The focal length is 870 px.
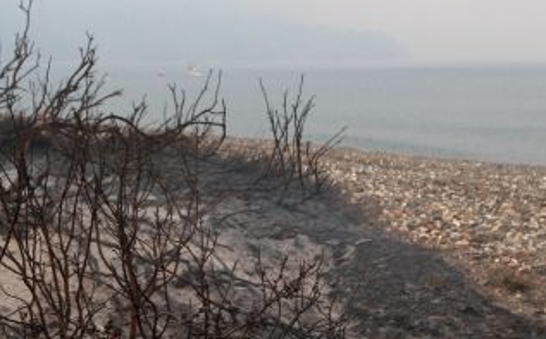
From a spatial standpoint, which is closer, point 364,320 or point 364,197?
point 364,320

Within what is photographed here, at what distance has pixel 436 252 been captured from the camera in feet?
33.1

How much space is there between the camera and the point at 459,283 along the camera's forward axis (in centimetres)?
880

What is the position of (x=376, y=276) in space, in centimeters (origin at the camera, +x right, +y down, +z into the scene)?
(99, 104, 878)

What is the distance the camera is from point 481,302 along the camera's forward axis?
8.29m

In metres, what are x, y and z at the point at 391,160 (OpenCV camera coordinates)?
(2.51, -0.20, 19.13)

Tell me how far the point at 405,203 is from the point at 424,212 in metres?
0.57

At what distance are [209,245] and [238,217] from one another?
1657 mm

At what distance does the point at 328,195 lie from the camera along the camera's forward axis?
12.7 meters

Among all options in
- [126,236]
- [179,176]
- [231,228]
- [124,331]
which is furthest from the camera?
[179,176]

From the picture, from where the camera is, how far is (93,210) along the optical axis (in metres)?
4.19

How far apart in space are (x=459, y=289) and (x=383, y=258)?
1040 mm

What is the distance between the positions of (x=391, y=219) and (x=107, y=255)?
4950mm

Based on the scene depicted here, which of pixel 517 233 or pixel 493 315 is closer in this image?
pixel 493 315

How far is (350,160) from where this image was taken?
1815 cm

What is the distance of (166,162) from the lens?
12687 millimetres

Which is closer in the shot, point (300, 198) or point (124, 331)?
point (124, 331)

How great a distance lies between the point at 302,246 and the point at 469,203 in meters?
4.09

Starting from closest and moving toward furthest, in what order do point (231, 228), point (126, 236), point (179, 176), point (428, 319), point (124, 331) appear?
point (126, 236) < point (124, 331) < point (428, 319) < point (231, 228) < point (179, 176)

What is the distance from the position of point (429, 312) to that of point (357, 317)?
676 mm

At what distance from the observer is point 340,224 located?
435 inches

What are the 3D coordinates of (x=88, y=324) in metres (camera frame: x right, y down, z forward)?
(-0.95, 0.80, 4.45)

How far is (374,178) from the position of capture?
14784 millimetres
